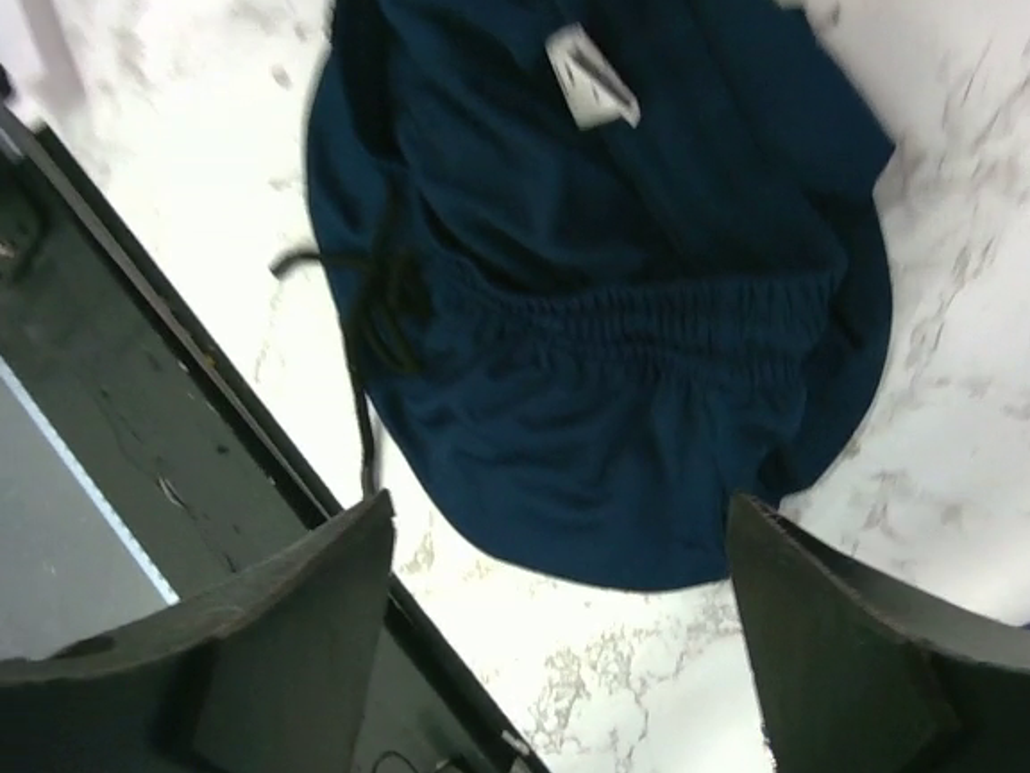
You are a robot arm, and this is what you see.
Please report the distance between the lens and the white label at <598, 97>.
Around 24.6 centimeters
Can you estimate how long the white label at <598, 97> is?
Around 3.4 centimeters
